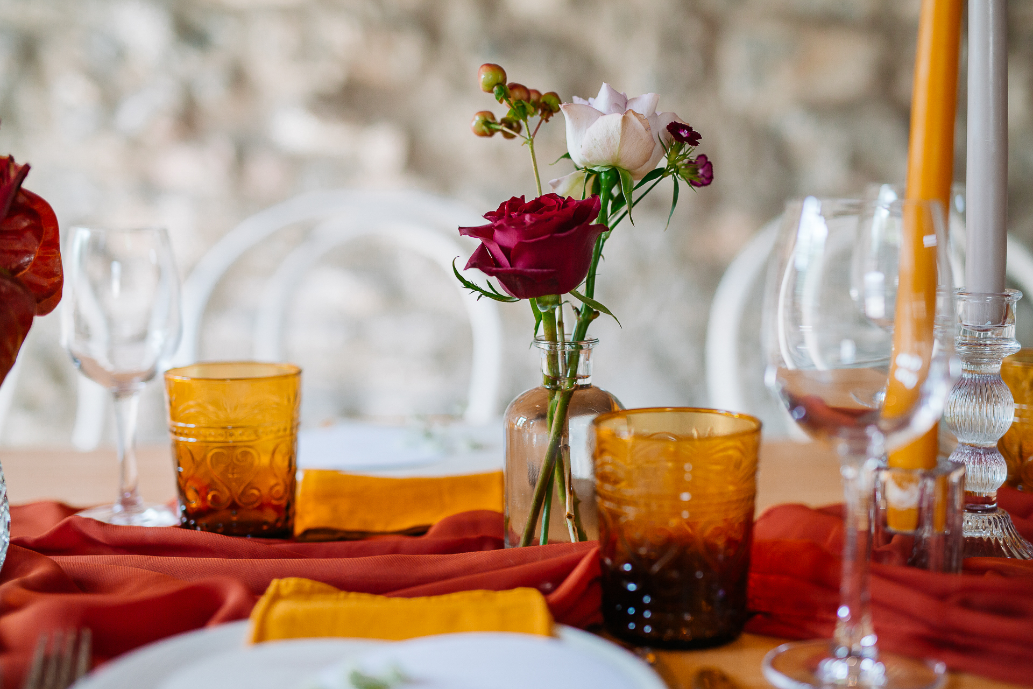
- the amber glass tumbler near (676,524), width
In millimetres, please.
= 68
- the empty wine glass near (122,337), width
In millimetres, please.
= 68
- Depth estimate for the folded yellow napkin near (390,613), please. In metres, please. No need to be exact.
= 0.60
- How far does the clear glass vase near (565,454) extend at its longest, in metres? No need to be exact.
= 0.10
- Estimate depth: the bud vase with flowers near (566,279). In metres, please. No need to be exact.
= 0.65
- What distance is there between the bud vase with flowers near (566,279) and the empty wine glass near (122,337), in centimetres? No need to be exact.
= 32
